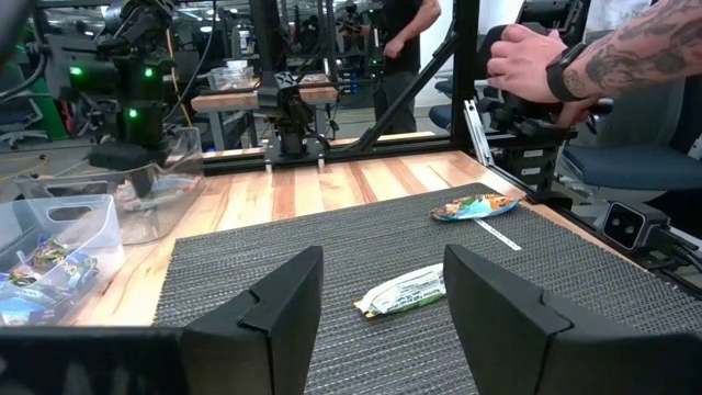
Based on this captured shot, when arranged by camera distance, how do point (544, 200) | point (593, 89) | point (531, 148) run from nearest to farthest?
point (593, 89) < point (544, 200) < point (531, 148)

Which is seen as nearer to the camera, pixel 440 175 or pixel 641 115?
pixel 440 175

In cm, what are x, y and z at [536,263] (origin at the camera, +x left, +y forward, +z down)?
(-20.5, 39.5, 7.1)

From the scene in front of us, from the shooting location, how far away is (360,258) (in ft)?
1.382

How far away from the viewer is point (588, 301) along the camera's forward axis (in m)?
0.336

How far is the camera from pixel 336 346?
0.301 m

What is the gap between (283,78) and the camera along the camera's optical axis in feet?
2.155

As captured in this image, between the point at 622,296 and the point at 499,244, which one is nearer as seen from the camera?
the point at 622,296

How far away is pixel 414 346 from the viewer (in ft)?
0.973

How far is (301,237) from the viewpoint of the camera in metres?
0.476

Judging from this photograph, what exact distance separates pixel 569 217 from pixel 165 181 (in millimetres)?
583

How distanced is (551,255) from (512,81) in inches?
9.18

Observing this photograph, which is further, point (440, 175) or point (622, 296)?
point (440, 175)

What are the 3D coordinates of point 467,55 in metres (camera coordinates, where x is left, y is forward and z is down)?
(-0.235, 0.729, -0.300)

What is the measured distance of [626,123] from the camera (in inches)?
70.68

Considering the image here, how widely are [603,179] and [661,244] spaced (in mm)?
1471

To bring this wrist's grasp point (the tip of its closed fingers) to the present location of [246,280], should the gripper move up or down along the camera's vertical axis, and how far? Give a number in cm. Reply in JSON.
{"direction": "down", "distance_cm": 6.9}

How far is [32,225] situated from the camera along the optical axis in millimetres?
435

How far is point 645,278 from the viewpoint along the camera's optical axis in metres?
0.361

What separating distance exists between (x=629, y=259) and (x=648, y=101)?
1.872 meters

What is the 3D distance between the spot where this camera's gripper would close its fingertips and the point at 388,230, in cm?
37.3

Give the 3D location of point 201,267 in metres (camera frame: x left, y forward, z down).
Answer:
(0.181, 0.420, 0.079)

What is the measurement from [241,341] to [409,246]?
1.319 feet

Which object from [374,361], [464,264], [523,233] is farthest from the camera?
[523,233]

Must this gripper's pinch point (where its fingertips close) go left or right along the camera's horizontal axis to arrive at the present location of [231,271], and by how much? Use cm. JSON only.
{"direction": "left", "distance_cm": 15.1}

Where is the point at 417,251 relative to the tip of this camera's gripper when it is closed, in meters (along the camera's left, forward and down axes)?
(-0.067, 0.321, 0.043)

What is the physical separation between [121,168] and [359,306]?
36.1cm
